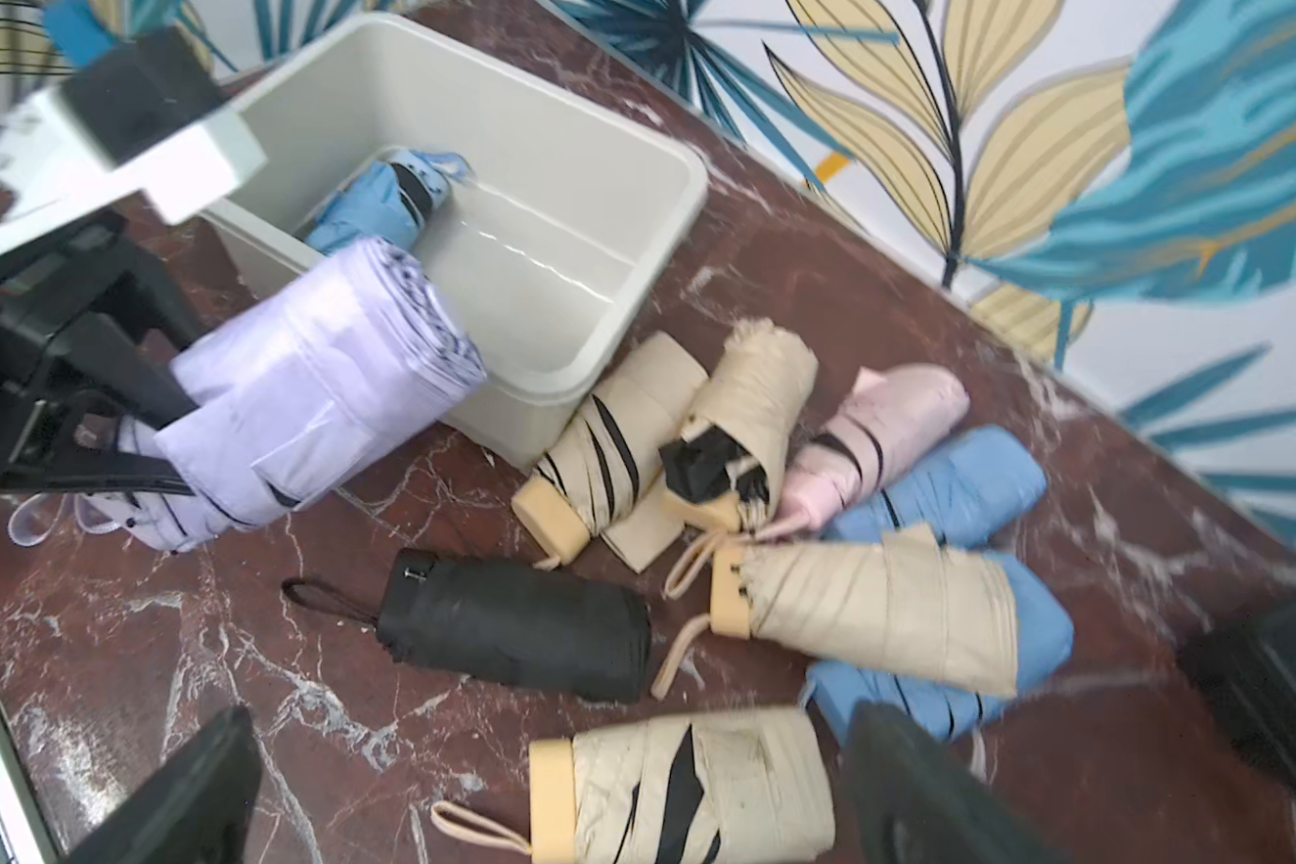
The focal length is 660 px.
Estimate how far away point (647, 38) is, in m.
0.75
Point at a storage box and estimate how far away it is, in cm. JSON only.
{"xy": [550, 99], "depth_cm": 45.3}
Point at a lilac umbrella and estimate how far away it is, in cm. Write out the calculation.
Pixel: (325, 383)
Edges: (209, 333), (319, 499)
Size in pixels = √((319 − 209)² + (499 − 333)²) = 199 px
Real size ≈ 6.8 cm
Depth = focal length × real size ÷ size in pixels = 660 × 6.8 ÷ 199 = 22.6 cm
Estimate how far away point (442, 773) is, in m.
0.37
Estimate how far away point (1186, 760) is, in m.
0.41
